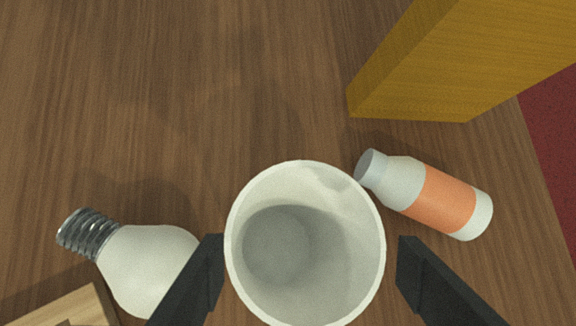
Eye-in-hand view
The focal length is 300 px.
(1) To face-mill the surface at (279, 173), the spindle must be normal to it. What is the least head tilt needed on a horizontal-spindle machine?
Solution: 9°.
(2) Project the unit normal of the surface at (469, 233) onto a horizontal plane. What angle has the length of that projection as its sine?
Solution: 62°.
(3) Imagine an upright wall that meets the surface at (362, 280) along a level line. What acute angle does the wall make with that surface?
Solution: 8°.
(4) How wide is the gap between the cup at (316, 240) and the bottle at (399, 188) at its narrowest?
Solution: 2 inches.
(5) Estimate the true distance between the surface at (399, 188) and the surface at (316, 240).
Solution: 3 inches.
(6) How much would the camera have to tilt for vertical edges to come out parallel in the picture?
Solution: 68°.
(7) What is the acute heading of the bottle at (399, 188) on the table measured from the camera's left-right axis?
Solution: 22°.
